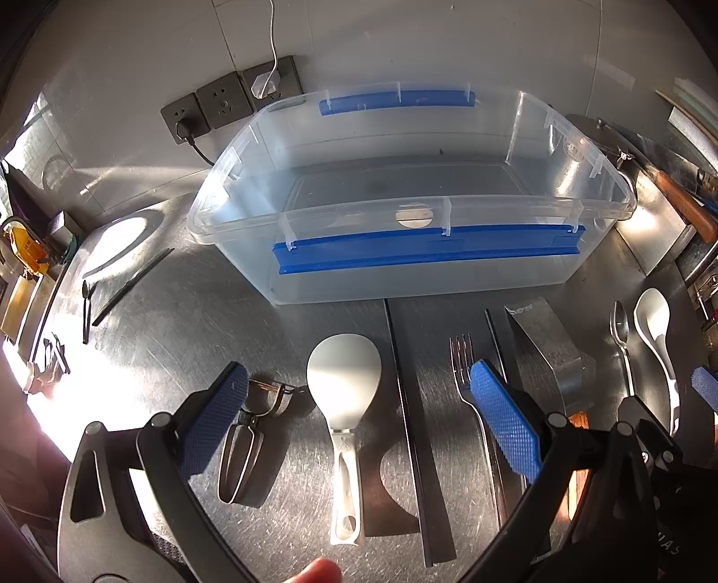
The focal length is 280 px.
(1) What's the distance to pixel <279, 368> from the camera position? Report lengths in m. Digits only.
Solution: 0.272
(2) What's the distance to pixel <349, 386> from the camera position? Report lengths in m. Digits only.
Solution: 0.237
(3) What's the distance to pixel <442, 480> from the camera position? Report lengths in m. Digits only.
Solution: 0.189
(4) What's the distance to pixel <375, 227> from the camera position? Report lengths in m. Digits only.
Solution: 0.181
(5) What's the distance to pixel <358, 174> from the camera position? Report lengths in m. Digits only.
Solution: 0.424
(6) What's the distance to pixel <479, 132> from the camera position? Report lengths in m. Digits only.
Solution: 0.347
